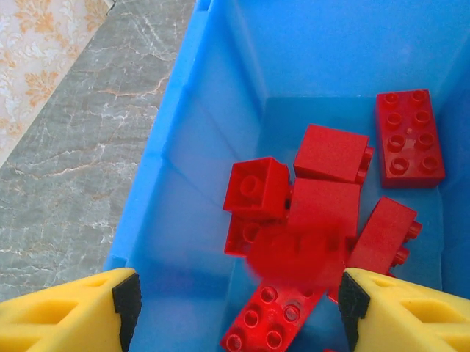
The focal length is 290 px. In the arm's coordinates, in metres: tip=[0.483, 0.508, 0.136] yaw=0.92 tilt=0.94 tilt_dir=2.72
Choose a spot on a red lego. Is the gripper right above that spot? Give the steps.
Red lego: at (410, 157)
Where the gripper would land: (282, 294)
Gap right in the image ≈ 0.085 m
Gap up in the image ≈ 0.077 m
Image right, in the arm's axes = (cos(yaw), sin(yaw)) = (cos(0.92), sin(0.92)) = (0.606, 0.796)
Image up, in the arm's axes = (-sin(yaw), cos(yaw)) = (-0.796, 0.606)
Move = gap right × image right + gap up × image up = 0.085 × (0.606, 0.796) + 0.077 × (-0.796, 0.606) = (-0.010, 0.114) m
New position = tip + move = (0.483, 0.508) + (-0.010, 0.114) = (0.473, 0.622) m
Distance to move = √((-0.010)² + 0.114²) = 0.114 m
Lined up (within 0.02 m)? 0.114 ≥ 0.02, so no
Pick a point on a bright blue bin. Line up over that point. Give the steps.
Bright blue bin: at (266, 67)
Where the gripper would land: (282, 294)
Gap right in the image ≈ 0.003 m
Gap up in the image ≈ 0.149 m
Image right, in the arm's axes = (cos(yaw), sin(yaw)) = (cos(0.92), sin(0.92)) = (0.606, 0.796)
Image up, in the arm's axes = (-sin(yaw), cos(yaw)) = (-0.796, 0.606)
Move = gap right × image right + gap up × image up = 0.003 × (0.606, 0.796) + 0.149 × (-0.796, 0.606) = (-0.117, 0.093) m
New position = tip + move = (0.483, 0.508) + (-0.117, 0.093) = (0.366, 0.601) m
Distance to move = √((-0.117)² + 0.093²) = 0.149 m
Lined up already (within 0.02 m)? 0.149 ≥ 0.02, so no
